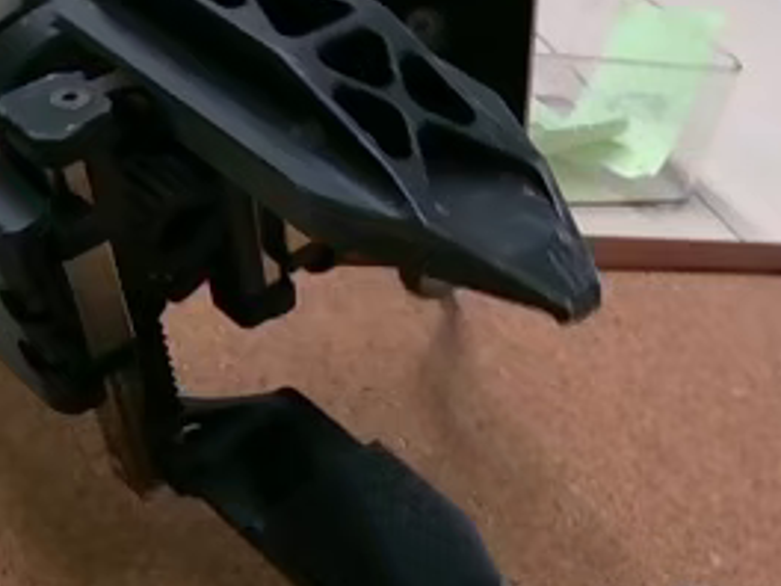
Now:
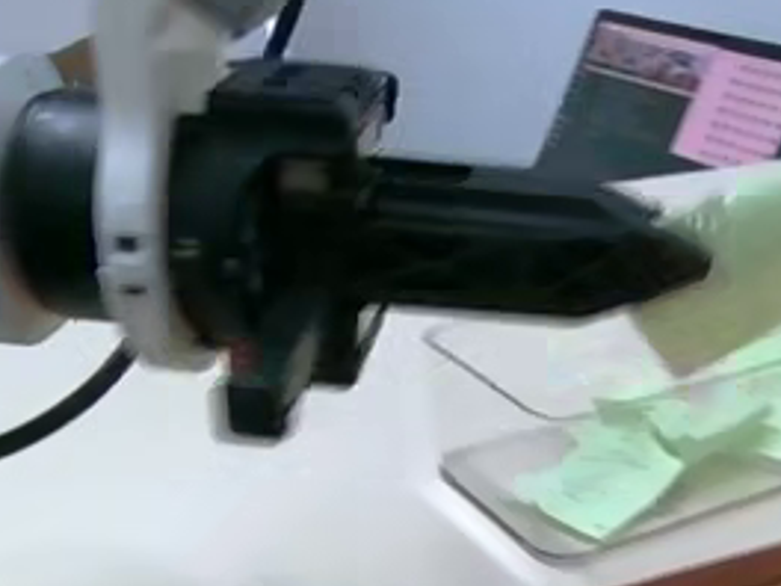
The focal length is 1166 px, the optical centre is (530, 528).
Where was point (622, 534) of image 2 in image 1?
hidden
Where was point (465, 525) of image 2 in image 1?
hidden
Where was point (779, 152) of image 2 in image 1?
out of view
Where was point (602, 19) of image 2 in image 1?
out of view
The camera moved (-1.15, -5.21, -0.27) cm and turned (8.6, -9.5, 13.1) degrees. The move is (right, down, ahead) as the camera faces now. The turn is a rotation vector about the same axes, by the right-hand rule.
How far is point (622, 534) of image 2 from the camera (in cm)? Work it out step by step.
Match in image 1: hidden, so can't triangulate
Estimated depth ≈ 40.3 cm
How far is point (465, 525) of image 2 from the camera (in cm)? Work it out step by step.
Match in image 1: hidden, so can't triangulate
Estimated depth ≈ 41.6 cm
